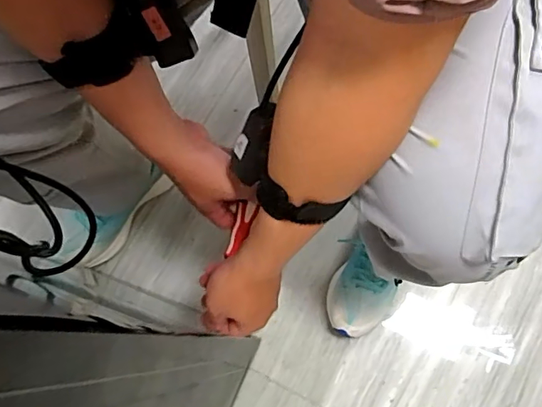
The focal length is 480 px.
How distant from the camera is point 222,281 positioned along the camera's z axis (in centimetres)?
47.0

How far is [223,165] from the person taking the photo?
0.469 meters

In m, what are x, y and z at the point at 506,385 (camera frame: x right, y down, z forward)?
(0.399, 0.308, 0.754)

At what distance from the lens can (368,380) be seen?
2.618ft

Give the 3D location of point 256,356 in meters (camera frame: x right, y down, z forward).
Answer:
(-0.021, 0.266, 0.836)

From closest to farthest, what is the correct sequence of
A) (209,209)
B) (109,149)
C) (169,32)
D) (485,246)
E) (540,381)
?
1. (485,246)
2. (169,32)
3. (209,209)
4. (109,149)
5. (540,381)

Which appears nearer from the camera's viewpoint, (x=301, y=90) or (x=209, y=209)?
(x=301, y=90)

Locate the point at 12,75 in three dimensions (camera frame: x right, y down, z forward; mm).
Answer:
(-201, -101, 424)

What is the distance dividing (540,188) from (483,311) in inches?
21.96

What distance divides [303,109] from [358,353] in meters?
0.605

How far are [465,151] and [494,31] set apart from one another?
8.0 cm

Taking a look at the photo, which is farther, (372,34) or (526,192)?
(526,192)

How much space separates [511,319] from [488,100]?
626mm

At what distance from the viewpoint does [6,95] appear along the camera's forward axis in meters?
0.426

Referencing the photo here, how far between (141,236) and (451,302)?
573mm

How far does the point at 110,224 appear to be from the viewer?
2.883 ft

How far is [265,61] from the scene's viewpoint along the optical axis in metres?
0.742

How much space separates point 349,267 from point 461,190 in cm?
48.4

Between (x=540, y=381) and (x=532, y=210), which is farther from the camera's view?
(x=540, y=381)

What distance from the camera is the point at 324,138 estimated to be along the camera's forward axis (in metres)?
0.310

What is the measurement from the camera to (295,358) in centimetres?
83.2

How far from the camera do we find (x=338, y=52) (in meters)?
0.280

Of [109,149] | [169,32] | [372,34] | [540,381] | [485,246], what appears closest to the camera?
[372,34]
